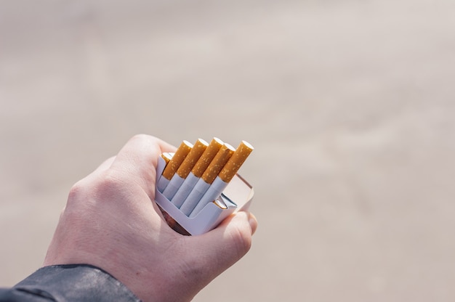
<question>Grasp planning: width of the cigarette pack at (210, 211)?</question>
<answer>2.2 inches.</answer>
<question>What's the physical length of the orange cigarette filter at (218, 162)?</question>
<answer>1.1 inches.</answer>
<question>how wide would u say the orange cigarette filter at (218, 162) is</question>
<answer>0.3 inches.</answer>
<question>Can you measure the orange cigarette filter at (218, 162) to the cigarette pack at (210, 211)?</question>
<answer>1.3 inches.</answer>
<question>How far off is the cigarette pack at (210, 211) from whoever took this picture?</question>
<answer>18.6 inches.</answer>
